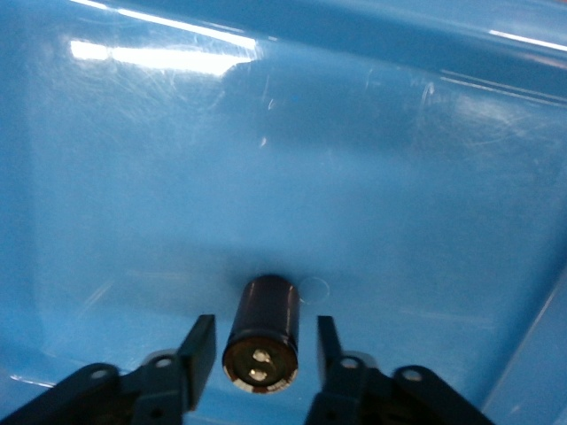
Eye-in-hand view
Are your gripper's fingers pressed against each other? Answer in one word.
No
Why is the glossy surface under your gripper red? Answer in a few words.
It's blue, not red.
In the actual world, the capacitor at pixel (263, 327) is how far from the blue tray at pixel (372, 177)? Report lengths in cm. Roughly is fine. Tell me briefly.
8 centimeters
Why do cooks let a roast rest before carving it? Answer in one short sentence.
Resting helps the meat keep more of its juices when it is cut.
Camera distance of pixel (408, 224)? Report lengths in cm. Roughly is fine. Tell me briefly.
Estimated at 16 centimeters.
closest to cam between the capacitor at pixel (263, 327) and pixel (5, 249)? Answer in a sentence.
The nearer one is the capacitor at pixel (263, 327).
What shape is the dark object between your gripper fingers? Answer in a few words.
A cylinder
